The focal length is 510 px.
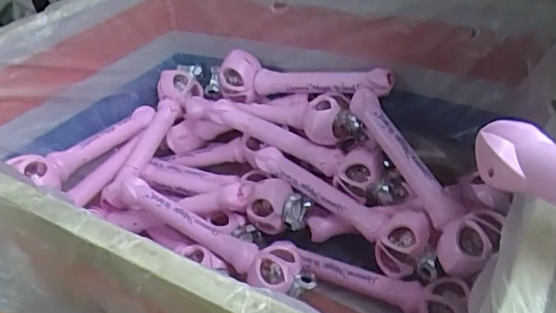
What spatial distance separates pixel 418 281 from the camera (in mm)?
761

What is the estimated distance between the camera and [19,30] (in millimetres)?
790

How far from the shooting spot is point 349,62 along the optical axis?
862 millimetres

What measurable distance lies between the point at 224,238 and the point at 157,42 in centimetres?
43.3

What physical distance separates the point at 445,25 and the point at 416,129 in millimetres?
211

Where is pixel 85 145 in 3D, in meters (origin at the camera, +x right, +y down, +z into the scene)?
(-0.338, -0.020, 0.887)

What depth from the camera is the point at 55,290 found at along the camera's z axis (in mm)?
531

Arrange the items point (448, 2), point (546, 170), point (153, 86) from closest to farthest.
point (546, 170) < point (448, 2) < point (153, 86)

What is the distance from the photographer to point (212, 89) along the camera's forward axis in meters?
0.963

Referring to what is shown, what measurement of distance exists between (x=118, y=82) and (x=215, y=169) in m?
0.253

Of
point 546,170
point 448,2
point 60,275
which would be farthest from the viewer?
point 448,2

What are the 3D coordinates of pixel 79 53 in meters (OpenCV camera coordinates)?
(-0.341, -0.176, 0.867)

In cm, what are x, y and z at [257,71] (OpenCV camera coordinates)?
(-3.9, -16.1, 96.0)

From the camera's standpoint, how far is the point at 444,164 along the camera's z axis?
0.921 meters

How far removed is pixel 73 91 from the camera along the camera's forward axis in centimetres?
87.3

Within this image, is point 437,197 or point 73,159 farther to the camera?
point 73,159

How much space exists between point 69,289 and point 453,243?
0.490 metres

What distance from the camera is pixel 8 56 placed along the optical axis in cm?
75.3

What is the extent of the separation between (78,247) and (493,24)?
625 mm

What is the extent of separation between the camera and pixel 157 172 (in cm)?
96.6

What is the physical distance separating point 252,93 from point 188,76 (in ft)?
0.612

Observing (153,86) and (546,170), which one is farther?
(153,86)
